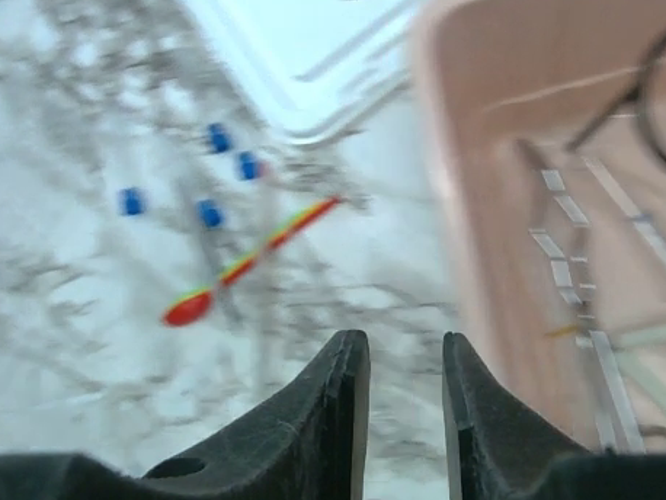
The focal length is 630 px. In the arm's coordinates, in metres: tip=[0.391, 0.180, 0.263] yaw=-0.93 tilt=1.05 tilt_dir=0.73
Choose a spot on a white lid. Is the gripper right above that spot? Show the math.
White lid: pixel (306, 42)
Spot straight below the gripper: (485, 363)
Offset right in the image ≈ -0.113 m
Offset up in the image ≈ 0.214 m
Image right, in the arm's axes = (cos(yaw), sin(yaw)) = (cos(-0.93), sin(-0.93)) = (0.598, -0.802)
Image up, in the arm's axes = (-sin(yaw), cos(yaw)) = (0.802, 0.598)
Move = offset right × image right + offset up × image up = -0.113 × (0.598, -0.802) + 0.214 × (0.802, 0.598) = (0.104, 0.219) m
Goal = tip + move = (0.391, 0.180) + (0.104, 0.219) = (0.495, 0.399) m
Length of the move = √(0.104² + 0.219²) = 0.242 m
Lined up (within 0.02 m)? 0.242 ≥ 0.02, so no
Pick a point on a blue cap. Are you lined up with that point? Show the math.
Blue cap: pixel (220, 140)
Spot straight below the gripper: (485, 363)
Offset right in the image ≈ -0.177 m
Offset up in the image ≈ 0.154 m
Image right, in the arm's axes = (cos(yaw), sin(yaw)) = (cos(-0.93), sin(-0.93)) = (0.598, -0.802)
Image up, in the arm's axes = (-sin(yaw), cos(yaw)) = (0.802, 0.598)
Move = offset right × image right + offset up × image up = -0.177 × (0.598, -0.802) + 0.154 × (0.802, 0.598) = (0.018, 0.234) m
Goal = tip + move = (0.391, 0.180) + (0.018, 0.234) = (0.409, 0.414) m
Length of the move = √(0.018² + 0.234²) = 0.235 m
Lined up (within 0.02 m)? 0.235 ≥ 0.02, so no
